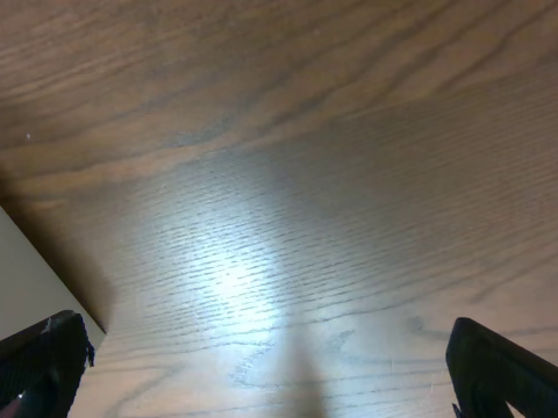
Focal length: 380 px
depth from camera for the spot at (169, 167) 11.0 inches
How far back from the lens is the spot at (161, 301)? 12.8 inches
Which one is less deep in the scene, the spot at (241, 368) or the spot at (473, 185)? the spot at (473, 185)
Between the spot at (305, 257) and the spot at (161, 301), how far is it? 5.2 inches
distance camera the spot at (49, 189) 11.2 inches
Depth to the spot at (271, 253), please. 12.1 inches
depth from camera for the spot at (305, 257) 12.1 inches
